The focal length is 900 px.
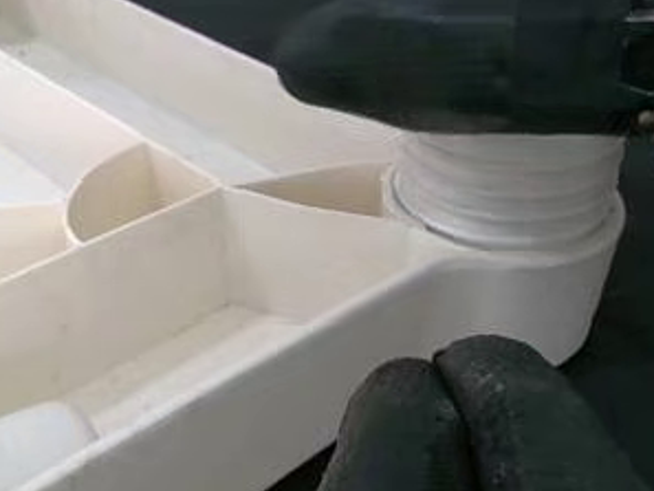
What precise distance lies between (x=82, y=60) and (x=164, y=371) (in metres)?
0.20

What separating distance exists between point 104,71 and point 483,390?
0.32 metres

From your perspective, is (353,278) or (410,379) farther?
(353,278)

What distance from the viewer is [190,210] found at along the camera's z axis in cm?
22.7

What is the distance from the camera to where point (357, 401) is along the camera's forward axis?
0.292ft

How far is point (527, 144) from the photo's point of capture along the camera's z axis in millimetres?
181

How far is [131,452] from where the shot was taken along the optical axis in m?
0.15

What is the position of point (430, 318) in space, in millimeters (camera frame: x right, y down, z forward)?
(24, 17, 202)

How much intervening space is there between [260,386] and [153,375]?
65mm

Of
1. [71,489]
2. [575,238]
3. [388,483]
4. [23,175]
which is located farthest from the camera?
[23,175]

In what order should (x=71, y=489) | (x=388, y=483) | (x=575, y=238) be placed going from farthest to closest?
1. (x=575, y=238)
2. (x=71, y=489)
3. (x=388, y=483)

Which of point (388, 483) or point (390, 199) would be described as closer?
point (388, 483)

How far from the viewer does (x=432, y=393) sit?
0.271ft

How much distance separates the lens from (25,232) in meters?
0.23

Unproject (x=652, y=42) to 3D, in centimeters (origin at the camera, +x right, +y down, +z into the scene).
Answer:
(5.4, -3.3, 14.6)

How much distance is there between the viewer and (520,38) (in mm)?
152

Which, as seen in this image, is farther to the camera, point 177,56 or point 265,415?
point 177,56

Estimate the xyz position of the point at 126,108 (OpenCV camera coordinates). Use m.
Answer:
(-0.076, -0.052, 0.351)

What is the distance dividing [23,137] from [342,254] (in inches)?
5.85

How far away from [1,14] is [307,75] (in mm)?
285

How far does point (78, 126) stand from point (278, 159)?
0.06 m

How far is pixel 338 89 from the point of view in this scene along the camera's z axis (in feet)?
0.57

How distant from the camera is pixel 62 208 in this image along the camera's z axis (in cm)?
23.4
